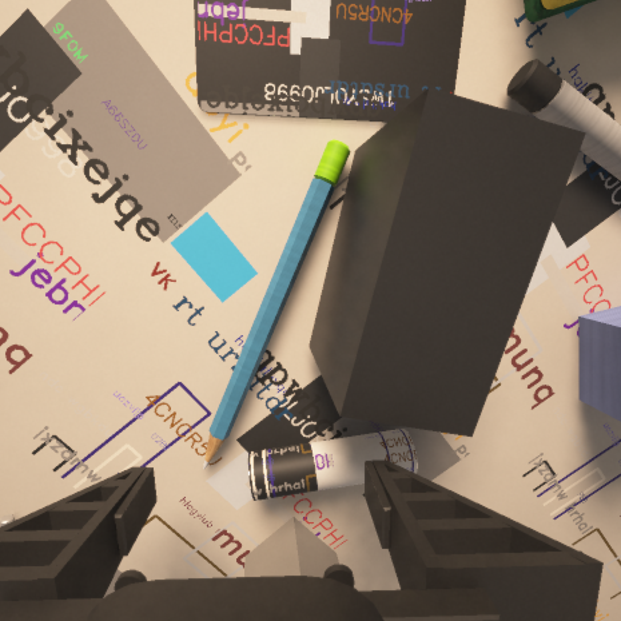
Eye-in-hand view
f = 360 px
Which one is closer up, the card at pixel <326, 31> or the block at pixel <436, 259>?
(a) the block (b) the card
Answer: a
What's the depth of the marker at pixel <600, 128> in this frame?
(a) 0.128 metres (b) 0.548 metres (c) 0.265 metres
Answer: a
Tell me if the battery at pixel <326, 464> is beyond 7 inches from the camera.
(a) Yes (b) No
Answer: b
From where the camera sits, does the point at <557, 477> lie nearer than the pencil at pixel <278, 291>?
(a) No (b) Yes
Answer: a
